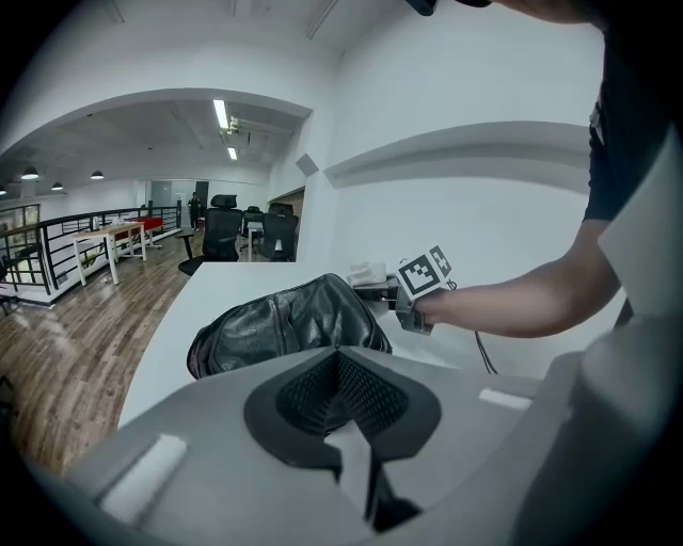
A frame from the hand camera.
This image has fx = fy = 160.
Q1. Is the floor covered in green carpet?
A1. No, it's wood-look flooring.

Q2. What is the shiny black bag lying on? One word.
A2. Table

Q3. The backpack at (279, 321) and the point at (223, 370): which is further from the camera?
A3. the backpack at (279, 321)

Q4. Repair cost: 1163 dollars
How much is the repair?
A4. The repair costs 1163 dollars.

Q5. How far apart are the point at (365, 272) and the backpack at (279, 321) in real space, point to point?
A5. 0.204 metres

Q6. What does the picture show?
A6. A wide-angle view of an office, with a person's arm reaching across a white table by a gripper and a black bag.

